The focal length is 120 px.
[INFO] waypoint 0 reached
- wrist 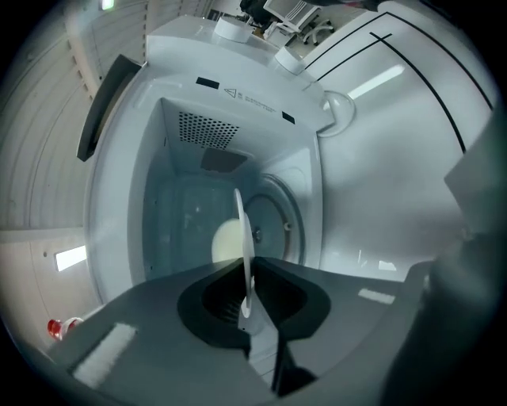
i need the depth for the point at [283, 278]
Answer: That's 6.8 centimeters.
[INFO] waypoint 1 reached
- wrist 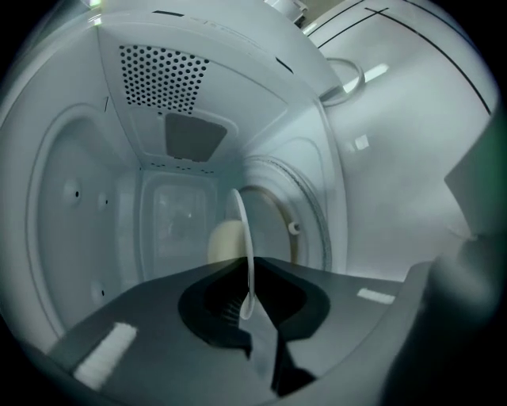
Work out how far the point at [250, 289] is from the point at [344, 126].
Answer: They're about 19.5 centimeters apart.
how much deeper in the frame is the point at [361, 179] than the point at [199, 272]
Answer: 2.4 centimeters more distance.
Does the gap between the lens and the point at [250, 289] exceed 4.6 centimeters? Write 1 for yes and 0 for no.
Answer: 1
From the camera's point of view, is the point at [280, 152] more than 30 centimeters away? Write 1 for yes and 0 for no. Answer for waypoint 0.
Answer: 0
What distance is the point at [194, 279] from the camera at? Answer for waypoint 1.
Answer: The point at [194, 279] sits about 6.0 centimeters away.
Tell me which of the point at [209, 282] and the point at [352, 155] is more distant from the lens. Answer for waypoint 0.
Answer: That would be the point at [352, 155].
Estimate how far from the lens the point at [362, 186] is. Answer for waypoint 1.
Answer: 9.3 centimeters or so.
